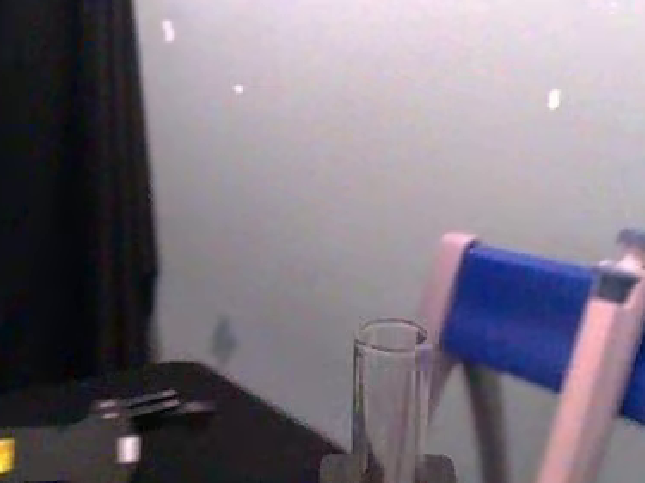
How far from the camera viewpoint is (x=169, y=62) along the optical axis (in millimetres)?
938

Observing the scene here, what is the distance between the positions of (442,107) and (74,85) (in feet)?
2.096

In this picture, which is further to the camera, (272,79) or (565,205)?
(272,79)

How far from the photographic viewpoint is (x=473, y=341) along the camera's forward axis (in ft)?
1.301

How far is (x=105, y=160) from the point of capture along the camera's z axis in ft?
3.235

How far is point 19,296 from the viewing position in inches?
39.19

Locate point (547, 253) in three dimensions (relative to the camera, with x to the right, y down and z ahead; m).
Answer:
(0.167, 0.009, 0.494)

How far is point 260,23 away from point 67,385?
1.631 feet

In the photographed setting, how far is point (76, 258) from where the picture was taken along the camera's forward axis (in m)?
1.033

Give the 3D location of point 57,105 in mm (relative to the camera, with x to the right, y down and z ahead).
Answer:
(-376, -193, 987)

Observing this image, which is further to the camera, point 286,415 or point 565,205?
point 286,415

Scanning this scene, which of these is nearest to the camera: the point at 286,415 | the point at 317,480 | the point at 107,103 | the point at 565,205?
the point at 565,205

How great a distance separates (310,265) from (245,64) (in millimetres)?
250

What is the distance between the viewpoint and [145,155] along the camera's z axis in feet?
3.320

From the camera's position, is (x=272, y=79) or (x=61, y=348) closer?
(x=272, y=79)

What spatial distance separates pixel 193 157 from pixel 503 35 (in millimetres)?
511

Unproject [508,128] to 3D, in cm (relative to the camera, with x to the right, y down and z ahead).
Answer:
(14.2, -8.6, 51.2)

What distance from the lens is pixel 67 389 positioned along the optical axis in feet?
2.751

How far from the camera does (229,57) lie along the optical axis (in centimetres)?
81.9

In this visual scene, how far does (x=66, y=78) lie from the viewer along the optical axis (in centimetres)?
98.9

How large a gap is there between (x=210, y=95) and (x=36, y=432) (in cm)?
53.6

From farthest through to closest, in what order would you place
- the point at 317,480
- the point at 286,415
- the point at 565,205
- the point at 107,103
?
the point at 107,103, the point at 286,415, the point at 317,480, the point at 565,205

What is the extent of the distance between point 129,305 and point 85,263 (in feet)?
0.296
